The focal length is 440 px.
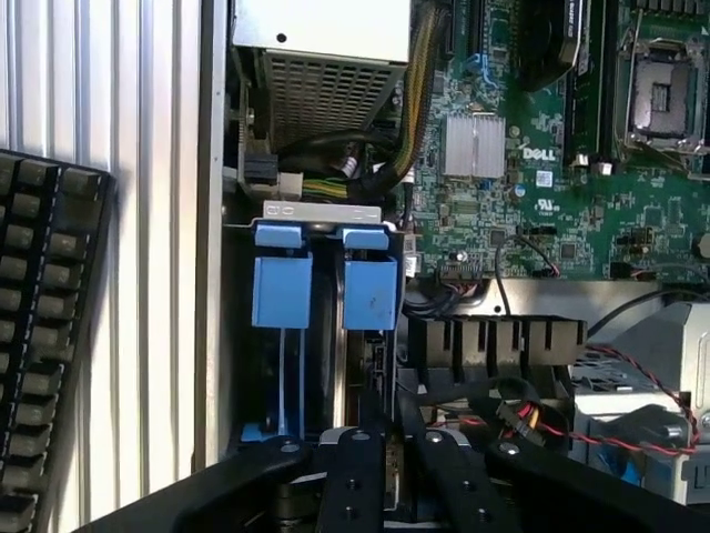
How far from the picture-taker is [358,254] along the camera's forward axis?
0.560ft

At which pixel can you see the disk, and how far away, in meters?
[368, 294], 0.167 meters

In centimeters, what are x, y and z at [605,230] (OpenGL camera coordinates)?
(19.5, 3.2, -33.6)

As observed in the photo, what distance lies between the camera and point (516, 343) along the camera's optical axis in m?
0.25

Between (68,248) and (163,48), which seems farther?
(163,48)

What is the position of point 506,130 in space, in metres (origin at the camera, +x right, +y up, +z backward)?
(0.112, 0.104, -0.320)

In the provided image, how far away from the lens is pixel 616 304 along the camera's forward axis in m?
0.35

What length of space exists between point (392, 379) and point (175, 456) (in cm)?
22.3

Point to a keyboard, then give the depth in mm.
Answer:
(46, 334), 267 mm

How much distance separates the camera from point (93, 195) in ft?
0.90

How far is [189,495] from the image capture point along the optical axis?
8.4 centimetres

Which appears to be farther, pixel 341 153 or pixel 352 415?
pixel 341 153

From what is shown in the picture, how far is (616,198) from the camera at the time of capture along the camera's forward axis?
336mm

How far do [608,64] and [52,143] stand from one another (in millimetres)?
405

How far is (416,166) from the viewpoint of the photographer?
310 mm

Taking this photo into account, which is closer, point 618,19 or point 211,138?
point 211,138

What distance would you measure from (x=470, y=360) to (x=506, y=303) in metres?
0.07

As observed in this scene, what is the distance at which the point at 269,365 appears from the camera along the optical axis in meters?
0.20

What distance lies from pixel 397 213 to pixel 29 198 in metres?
0.22
